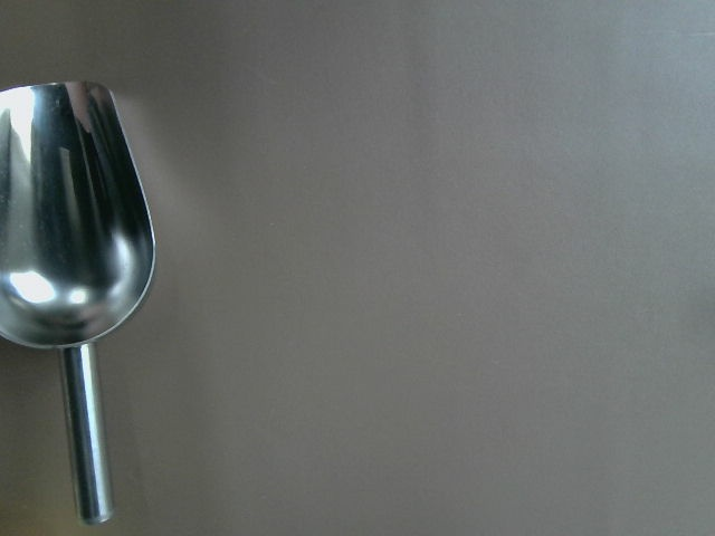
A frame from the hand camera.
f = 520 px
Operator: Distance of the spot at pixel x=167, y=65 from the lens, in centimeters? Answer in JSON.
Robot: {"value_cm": 29.5}
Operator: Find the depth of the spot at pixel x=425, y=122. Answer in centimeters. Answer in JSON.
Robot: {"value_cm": 31.4}
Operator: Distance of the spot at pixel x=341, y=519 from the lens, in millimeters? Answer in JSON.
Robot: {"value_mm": 339}
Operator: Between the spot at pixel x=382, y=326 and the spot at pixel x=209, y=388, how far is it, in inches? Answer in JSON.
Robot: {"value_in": 4.5}
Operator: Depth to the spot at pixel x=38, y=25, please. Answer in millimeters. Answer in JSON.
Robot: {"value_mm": 286}
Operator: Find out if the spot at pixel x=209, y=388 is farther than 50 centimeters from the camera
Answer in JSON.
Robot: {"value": false}
